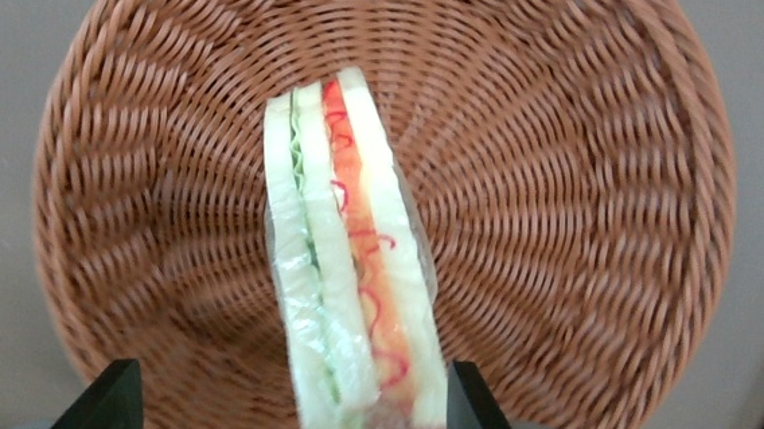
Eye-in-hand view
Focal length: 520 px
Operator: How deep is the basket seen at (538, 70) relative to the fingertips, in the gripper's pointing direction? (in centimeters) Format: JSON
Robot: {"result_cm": 10.2}
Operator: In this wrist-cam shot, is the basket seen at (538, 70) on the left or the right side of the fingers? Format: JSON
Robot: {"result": "right"}
